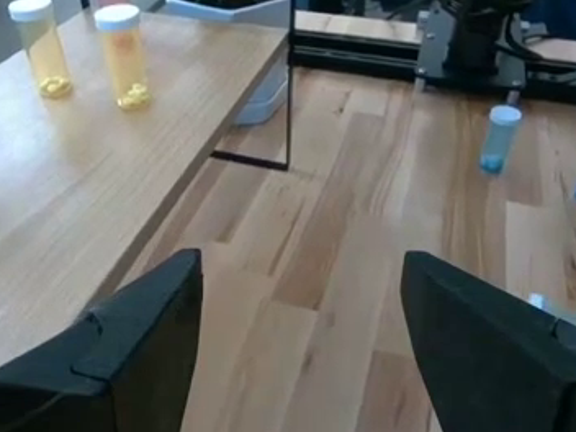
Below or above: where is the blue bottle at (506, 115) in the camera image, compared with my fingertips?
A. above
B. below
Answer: A.
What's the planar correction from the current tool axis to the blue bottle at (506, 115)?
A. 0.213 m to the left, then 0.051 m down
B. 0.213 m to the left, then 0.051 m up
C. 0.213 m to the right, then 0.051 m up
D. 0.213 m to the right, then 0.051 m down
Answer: D.
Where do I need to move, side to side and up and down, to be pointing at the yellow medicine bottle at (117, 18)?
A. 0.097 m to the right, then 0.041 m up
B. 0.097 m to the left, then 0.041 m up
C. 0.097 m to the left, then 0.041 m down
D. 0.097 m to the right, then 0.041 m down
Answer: B.
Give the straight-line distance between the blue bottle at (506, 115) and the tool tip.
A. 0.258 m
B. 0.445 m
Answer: B.
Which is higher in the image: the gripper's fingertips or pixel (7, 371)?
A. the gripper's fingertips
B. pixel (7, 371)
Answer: A.
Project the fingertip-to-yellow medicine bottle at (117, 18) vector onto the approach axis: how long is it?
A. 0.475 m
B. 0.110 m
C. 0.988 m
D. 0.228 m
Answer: D.
